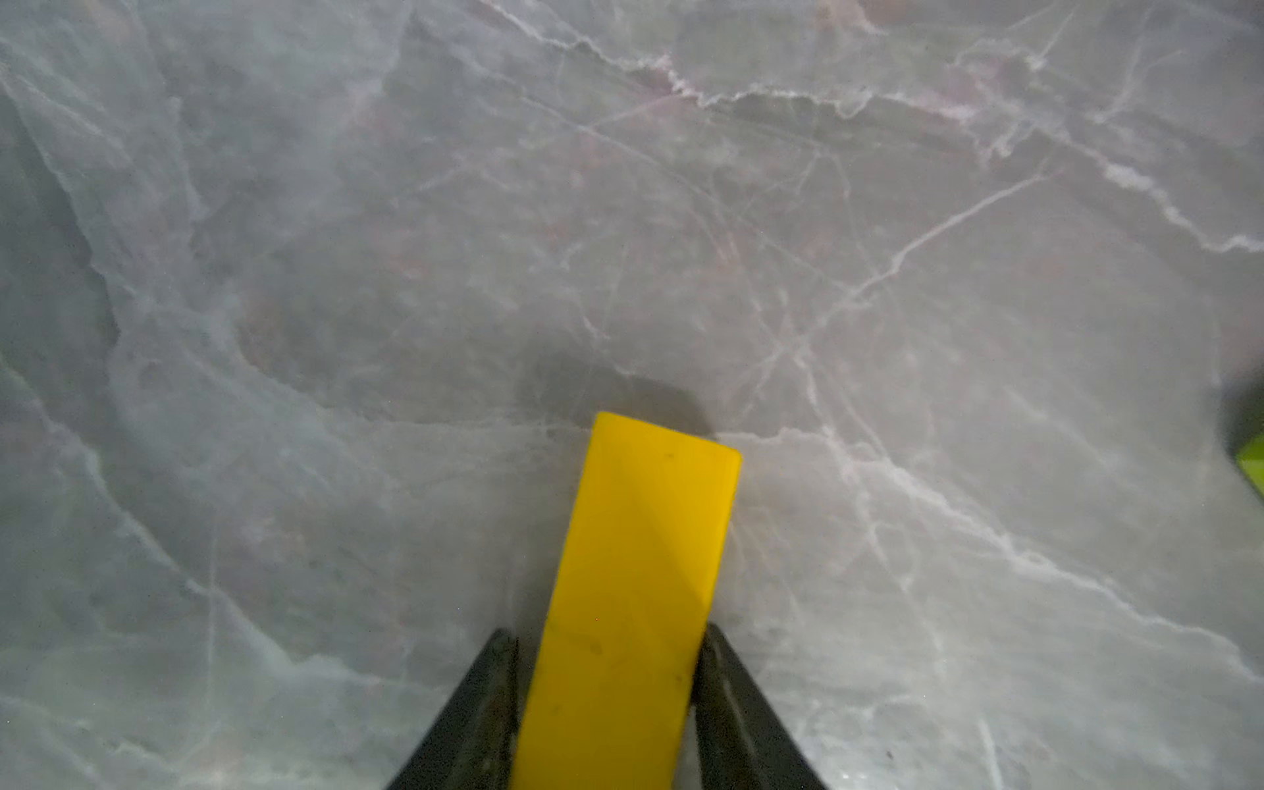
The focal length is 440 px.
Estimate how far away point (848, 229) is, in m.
0.103
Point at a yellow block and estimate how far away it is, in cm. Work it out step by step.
Location: (607, 698)
Edges: (551, 599), (702, 632)
Size in the image = sqrt((702 - 551)^2 + (632 - 599)^2) = 155 px
Physical size: about 2.8 cm
Distance = focal length * physical size / size in the image = 440 * 2.8 / 155 = 7.9 cm
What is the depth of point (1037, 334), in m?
0.100
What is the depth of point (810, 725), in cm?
9.3
